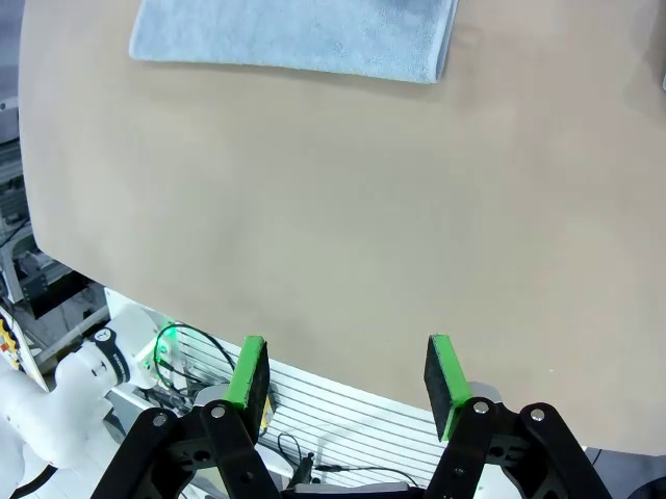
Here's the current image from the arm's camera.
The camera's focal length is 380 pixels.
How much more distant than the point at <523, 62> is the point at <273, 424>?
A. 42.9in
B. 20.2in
B.

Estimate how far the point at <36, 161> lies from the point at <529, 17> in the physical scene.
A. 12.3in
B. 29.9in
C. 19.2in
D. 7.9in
B.

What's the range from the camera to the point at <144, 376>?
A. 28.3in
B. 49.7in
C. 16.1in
A.

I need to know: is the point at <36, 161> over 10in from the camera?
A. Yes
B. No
A.

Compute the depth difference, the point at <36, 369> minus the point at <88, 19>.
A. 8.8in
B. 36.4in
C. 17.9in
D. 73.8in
B.

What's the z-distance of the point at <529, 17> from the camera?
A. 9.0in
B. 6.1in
A.

